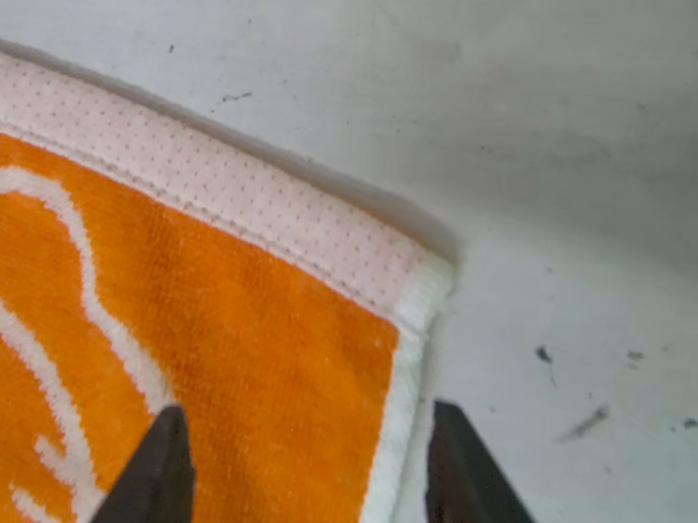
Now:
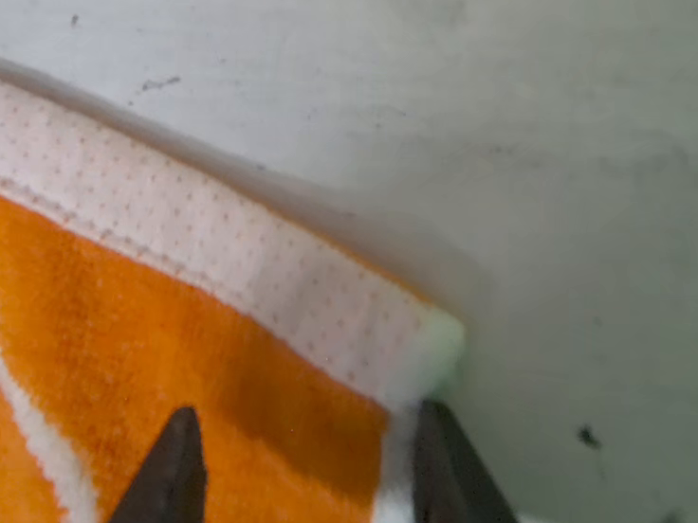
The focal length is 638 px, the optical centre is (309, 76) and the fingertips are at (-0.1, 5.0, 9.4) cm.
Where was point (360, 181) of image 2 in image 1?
[383, 169]
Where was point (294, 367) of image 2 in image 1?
[329, 301]
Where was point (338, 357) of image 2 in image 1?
[363, 289]
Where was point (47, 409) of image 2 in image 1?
[142, 338]
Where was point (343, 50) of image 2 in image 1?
[373, 76]
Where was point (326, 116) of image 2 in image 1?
[360, 122]
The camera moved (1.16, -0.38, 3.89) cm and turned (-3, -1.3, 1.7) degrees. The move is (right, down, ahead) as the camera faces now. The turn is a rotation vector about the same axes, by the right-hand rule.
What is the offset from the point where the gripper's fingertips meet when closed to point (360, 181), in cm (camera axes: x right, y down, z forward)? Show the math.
Same point in image 1: (383, 169)
Lens distortion: small
Without the rotation = (383, 169) rotated by (3, 1.3, -1.7) degrees = (399, 133)
Shift in y = 133 - 181 = -48 px
Pixels from centre = 133 - 76 = 57 px
Depth = (focal length × move down - pixels from centre × move ahead) / shift = (638 × (-0.38) - 57 × 3.89) / (-48) = (-242.44 - 221.73) / (-48) = -464.17 / (-48) = 9.7 cm
Right of the camera = (x - centre x) × depth / focal length = (360 - 309) × 9.7 / 638 = 0.8 cm
Down from the camera = (y - centre y) × depth / focal length = (181 - 76) × 9.7 / 638 = 1.6 cm
From the fingertips = (right, down, depth) - fingertips = (0.8, 1.6, 9.7) - (-0.1, 5.0, 9.4) = (0.9, -3.4, 0.3) cm
Would closing now pinch that exact spot? no
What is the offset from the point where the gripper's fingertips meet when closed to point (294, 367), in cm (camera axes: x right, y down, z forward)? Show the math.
Same point in image 1: (329, 301)
Lens distortion: small
Without the rotation = (329, 301) rotated by (3, 1.3, -1.7) degrees = (349, 263)
Shift in y = 263 - 367 = -104 px
Pixels from centre = 263 - 76 = 187 px
Depth = (focal length × move down - pixels from centre × move ahead) / shift = (638 × (-0.38) - 187 × 3.89) / (-104) = (-242.44 - 727.43) / (-104) = -969.87 / (-104) = 9.3 cm
Right of the camera ≈ -0.2 cm
Down from the camera ≈ 4.0 cm
From the fingertips = (right, down, depth) - fingertips = (-0.2, 4.0, 9.3) - (-0.1, 5.0, 9.4) = (-0.1, -1.0, -0.1) cm
Would closing now pinch that exact spot? maybe
